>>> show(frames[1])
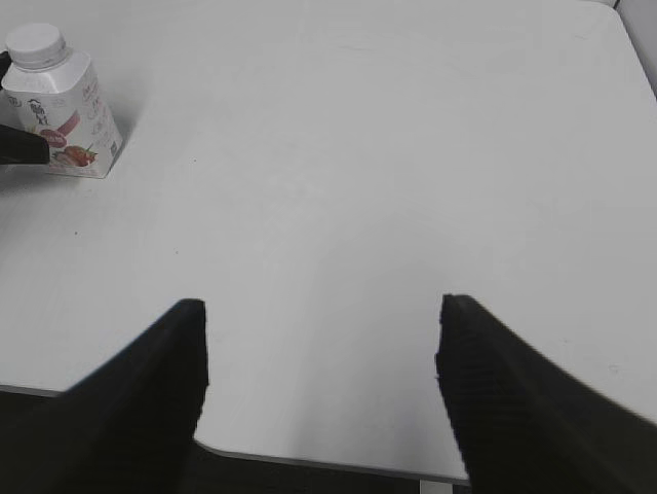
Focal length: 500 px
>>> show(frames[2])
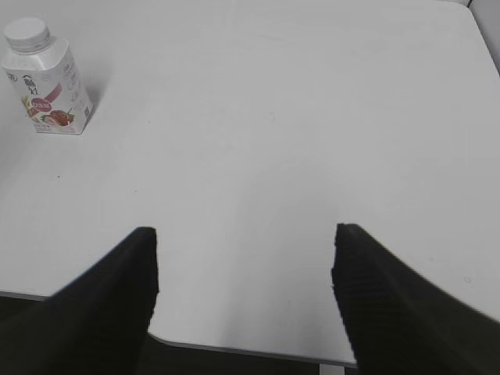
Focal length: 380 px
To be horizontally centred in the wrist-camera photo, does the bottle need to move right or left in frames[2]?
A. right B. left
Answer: A
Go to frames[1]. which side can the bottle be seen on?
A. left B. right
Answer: A
